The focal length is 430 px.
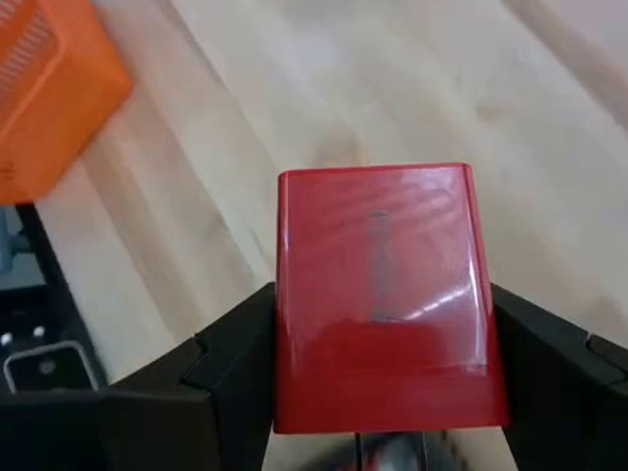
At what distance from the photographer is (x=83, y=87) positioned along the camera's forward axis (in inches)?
10.36

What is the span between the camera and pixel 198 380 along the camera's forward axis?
64 mm

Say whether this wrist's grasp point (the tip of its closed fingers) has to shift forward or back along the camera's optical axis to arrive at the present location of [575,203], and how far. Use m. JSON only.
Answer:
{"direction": "forward", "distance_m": 0.060}

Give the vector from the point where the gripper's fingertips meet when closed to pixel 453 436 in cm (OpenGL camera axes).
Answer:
(4.2, -7.1, -7.6)

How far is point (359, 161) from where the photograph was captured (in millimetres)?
210

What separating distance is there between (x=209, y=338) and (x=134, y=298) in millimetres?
229

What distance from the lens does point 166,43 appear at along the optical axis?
10.90 inches

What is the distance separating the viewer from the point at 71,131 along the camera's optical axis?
11.41 inches

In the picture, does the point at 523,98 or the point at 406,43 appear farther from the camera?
the point at 406,43

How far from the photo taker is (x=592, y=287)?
16.4 cm

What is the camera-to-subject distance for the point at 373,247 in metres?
0.090

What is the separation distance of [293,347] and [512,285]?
0.424ft

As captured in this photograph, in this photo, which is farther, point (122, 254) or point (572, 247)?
point (122, 254)

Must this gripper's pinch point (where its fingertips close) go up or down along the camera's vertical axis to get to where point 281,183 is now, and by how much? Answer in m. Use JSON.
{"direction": "up", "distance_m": 0.030}

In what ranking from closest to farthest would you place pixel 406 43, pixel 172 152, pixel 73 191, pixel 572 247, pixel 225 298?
1. pixel 572 247
2. pixel 406 43
3. pixel 225 298
4. pixel 172 152
5. pixel 73 191

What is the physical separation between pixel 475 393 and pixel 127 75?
0.957 feet

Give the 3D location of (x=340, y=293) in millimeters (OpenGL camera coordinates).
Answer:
(6, -12, -88)

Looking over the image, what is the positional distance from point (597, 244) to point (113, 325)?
0.285 metres

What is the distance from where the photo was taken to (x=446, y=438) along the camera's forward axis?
0.606 feet

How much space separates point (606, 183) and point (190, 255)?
218mm

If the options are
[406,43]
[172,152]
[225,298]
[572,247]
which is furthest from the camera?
[172,152]

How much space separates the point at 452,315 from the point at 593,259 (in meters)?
0.118

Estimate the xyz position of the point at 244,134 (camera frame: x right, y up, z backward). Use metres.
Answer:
(-0.039, 0.057, -0.244)

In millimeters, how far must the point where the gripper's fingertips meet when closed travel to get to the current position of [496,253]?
97

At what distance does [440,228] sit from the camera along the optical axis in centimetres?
9.0

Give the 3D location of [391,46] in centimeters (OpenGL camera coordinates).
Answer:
(3.8, 9.3, -20.6)
